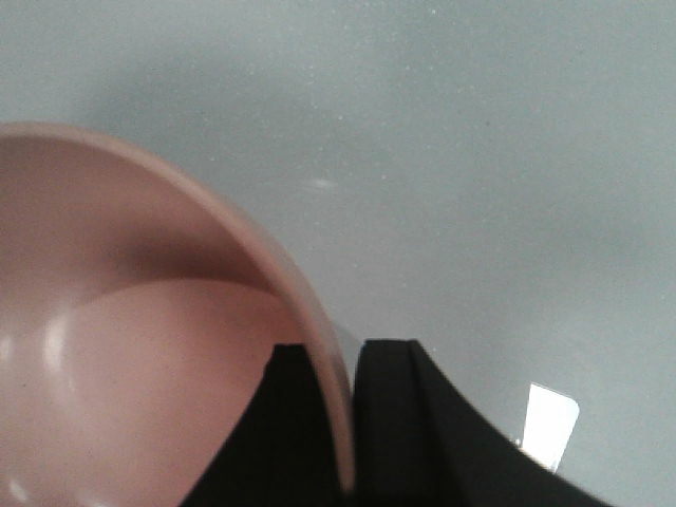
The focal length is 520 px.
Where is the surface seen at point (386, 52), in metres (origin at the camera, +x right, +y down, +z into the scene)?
(0.017, -0.063, 0.175)

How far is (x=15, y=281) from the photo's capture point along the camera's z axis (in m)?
0.147

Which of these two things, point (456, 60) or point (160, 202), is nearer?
point (160, 202)

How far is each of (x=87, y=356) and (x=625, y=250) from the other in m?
0.168

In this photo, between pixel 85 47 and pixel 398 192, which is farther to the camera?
pixel 85 47

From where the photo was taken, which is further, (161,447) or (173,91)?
(173,91)

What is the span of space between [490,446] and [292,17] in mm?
155

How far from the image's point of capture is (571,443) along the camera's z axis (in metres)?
0.168

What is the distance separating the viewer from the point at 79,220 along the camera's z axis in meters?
0.138

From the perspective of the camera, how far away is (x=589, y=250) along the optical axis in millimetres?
164

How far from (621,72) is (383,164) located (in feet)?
0.253

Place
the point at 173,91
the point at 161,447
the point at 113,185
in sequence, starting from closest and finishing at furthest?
the point at 113,185 < the point at 161,447 < the point at 173,91

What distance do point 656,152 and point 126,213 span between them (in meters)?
0.155

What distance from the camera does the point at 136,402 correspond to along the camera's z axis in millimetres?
159

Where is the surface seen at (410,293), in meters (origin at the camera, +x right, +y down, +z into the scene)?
(0.025, 0.017, 0.176)

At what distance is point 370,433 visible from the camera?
0.088 metres

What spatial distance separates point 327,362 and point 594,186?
10.7 cm

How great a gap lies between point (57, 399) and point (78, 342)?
1.8cm

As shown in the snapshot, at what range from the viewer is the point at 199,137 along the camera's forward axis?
0.189 meters

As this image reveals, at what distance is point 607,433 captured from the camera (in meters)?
0.165

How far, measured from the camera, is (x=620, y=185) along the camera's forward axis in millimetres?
162

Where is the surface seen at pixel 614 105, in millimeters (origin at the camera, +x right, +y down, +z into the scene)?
(86, -42, 161)

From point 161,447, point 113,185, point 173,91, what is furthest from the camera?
point 173,91
